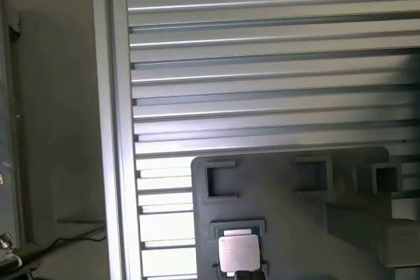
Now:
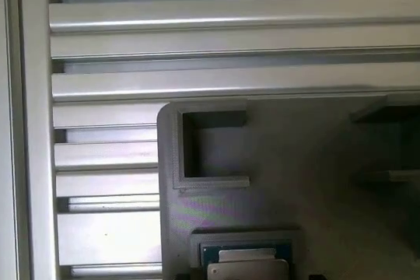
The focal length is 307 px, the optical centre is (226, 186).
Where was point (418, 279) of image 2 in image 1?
[326, 243]
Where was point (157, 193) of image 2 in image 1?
[191, 202]
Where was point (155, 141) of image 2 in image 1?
[189, 176]
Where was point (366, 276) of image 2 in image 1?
[299, 242]
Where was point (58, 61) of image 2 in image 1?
[138, 136]
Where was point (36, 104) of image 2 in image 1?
[126, 158]
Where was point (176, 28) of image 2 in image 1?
[198, 116]
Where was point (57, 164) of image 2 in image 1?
[138, 189]
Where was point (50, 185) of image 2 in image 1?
[135, 200]
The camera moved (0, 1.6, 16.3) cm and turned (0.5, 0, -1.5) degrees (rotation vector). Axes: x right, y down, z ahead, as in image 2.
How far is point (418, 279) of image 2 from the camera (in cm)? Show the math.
In image 1: (326, 243)
Lens distortion: small
With the camera's turn undone = (326, 243) rotated by (-0.5, 0, 1.5) degrees = (325, 248)
Disparity in x = 325 − 418 = -93 px
Pixels from centre = 325 − 226 = 99 px
Depth = (focal length × move right − pixels from centre × move ahead) / disparity = (307 × 0 − 99 × 16.3) / (-93) = (0 − 1613.7) / (-93) = -1613.7 / (-93) = 17.4 cm
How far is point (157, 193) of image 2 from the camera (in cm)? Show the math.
In image 1: (191, 202)
Lens distortion: small
With the camera's turn undone = (191, 202) rotated by (-0.5, 0, 1.5) degrees = (191, 204)
Disparity in x = 191 − 157 = 34 px
Pixels from centre = 191 − 226 = -35 px
Depth = (focal length × move right − pixels from centre × move ahead) / disparity = (307 × 0 − (-35) × 16.3) / 34 = (0 − (-570.5)) / 34 = 570.5 / 34 = 16.8 cm
